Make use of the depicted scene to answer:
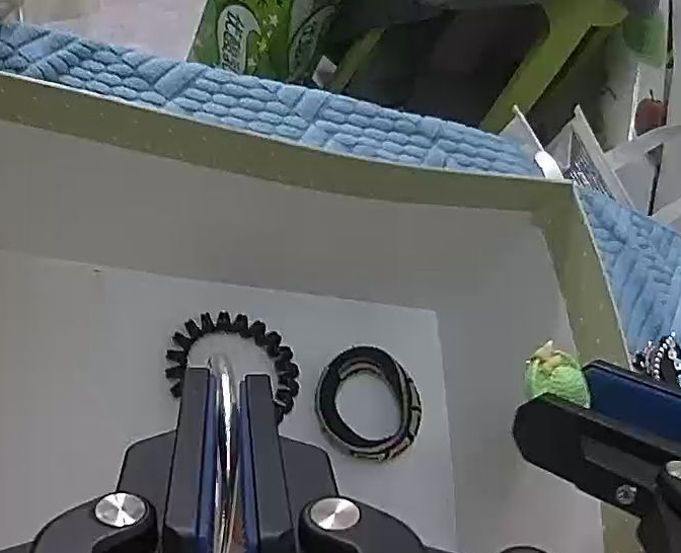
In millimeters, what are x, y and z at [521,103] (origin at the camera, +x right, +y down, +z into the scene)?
(237, -213, 755)

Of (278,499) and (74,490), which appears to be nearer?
(278,499)

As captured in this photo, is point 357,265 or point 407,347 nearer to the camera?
point 357,265

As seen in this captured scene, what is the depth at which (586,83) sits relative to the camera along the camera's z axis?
2.807 ft

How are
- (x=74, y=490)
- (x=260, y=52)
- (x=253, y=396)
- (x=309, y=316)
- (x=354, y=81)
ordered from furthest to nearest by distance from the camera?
(x=354, y=81) > (x=260, y=52) > (x=309, y=316) > (x=74, y=490) > (x=253, y=396)

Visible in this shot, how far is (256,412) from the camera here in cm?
10.6

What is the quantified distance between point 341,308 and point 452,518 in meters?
0.109

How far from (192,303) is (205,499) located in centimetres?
18.5

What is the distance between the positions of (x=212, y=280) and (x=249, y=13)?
0.574 m

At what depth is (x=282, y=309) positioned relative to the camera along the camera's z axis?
0.274m

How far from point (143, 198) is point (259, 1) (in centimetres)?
59.5

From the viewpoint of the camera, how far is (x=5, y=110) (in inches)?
6.40

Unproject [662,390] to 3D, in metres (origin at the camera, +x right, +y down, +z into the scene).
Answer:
(0.091, 0.033, 0.157)

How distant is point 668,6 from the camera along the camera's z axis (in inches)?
31.28

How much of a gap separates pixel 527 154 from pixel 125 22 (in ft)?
2.462

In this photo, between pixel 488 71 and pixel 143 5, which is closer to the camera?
pixel 488 71

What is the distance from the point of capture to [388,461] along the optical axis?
0.859 feet

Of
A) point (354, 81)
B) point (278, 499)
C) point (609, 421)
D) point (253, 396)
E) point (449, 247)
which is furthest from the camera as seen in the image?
point (354, 81)

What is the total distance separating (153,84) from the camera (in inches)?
12.48

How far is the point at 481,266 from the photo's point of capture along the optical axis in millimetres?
260

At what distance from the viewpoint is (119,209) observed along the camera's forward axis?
0.693ft

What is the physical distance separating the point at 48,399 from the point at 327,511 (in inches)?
7.04

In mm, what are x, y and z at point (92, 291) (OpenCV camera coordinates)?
(-102, 7, 246)
